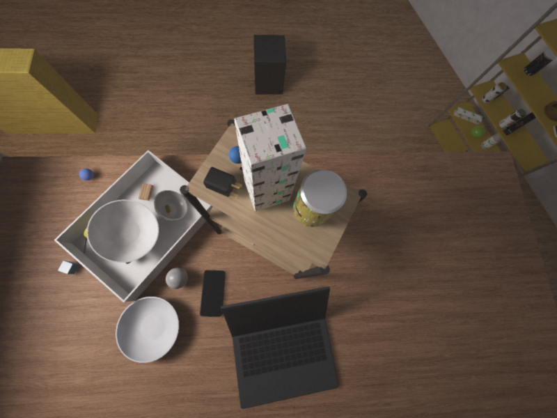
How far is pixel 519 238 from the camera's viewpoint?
1.016m

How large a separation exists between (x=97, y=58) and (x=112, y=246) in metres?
2.115

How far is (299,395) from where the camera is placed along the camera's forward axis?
82.7cm

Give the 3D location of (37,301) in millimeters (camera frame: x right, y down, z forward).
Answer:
(-765, 293, 865)

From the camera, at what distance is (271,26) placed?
238.5 centimetres

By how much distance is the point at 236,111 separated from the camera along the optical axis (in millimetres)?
2138

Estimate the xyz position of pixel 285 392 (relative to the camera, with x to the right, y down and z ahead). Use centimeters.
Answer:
(2.2, 55.8, 82.7)

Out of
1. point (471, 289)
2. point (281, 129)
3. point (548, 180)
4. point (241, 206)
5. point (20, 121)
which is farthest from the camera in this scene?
point (548, 180)

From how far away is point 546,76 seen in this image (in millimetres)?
1783

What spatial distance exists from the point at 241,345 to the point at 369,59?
8.041ft

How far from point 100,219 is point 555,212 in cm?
284.3

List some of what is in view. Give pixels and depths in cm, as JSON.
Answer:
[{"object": "charger", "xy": [221, 182], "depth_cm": 49.7}, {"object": "ball", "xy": [176, 278], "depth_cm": 84.5}, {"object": "box", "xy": [270, 155], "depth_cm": 32.4}]

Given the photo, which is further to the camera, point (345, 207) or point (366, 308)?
point (366, 308)

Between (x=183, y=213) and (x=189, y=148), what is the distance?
122.3cm

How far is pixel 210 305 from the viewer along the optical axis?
2.898 feet

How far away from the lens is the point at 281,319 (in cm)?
83.6

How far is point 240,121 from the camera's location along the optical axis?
333 mm

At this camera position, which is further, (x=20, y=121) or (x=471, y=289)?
(x=20, y=121)
